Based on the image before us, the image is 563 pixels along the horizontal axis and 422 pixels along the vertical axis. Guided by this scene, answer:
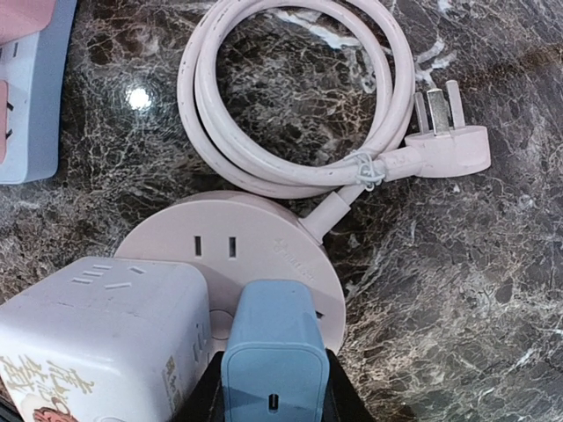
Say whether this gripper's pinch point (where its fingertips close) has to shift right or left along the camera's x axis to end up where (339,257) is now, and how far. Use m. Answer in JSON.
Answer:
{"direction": "right", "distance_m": 0.030}

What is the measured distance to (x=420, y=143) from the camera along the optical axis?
0.099 meters

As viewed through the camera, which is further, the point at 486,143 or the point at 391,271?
the point at 391,271

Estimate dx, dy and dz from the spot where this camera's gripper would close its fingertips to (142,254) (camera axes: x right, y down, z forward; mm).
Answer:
(-50, -36, 13)

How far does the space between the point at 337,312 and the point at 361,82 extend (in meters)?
0.099

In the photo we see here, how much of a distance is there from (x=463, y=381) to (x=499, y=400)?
6.3 cm

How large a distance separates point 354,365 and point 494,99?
0.164m

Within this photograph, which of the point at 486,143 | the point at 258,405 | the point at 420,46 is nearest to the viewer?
the point at 258,405

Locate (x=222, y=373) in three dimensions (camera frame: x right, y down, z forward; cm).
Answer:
(-1.3, 4.1, 6.9)

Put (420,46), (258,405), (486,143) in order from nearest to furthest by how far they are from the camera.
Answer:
1. (258,405)
2. (486,143)
3. (420,46)

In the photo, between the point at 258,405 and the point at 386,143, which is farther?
the point at 386,143

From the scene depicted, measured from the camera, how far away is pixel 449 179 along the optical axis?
0.430ft

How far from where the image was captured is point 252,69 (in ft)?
0.401

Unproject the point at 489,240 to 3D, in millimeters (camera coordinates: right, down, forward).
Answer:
(119, 16, 137)

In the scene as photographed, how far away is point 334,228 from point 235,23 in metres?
0.103

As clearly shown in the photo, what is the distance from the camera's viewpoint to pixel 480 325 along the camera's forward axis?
14.6 cm

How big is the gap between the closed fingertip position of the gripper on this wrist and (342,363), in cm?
7.3

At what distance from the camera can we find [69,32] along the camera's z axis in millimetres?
114

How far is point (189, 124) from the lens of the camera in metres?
0.117

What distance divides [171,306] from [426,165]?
98 millimetres

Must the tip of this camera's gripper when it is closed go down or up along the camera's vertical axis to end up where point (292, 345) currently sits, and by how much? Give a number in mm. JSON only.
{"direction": "up", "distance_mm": 20}

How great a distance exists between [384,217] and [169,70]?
0.120 m

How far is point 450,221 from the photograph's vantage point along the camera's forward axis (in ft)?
0.441

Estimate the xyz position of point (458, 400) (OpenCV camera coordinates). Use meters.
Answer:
(0.131, 0.134, 0.157)

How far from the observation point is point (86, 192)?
13.1cm

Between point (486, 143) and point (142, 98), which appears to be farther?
point (142, 98)

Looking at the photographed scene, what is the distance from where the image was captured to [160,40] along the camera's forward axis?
11.9 centimetres
